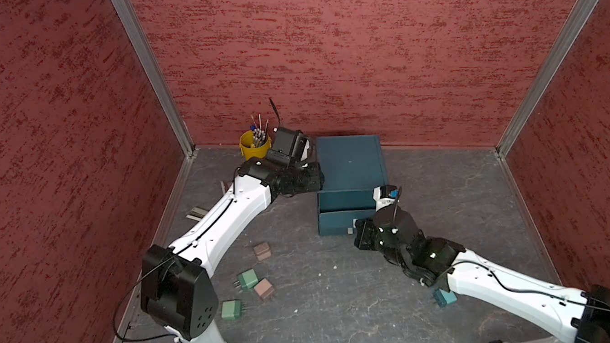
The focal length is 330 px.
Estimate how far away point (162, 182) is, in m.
1.101
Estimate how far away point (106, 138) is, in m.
0.821
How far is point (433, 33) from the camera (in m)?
0.927
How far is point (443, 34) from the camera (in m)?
0.929
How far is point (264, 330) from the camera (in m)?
0.831
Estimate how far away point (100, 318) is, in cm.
80.1
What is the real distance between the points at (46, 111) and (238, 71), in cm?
50.8
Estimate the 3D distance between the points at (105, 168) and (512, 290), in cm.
90.8
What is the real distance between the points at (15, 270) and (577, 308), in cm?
90.2
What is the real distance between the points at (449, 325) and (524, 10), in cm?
85.5
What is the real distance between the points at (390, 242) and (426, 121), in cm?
70.3
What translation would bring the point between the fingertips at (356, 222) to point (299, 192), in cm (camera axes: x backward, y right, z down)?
4.0, -13.7, -7.6
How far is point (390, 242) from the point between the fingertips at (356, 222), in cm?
20.6
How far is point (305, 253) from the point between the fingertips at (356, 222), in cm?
24.0
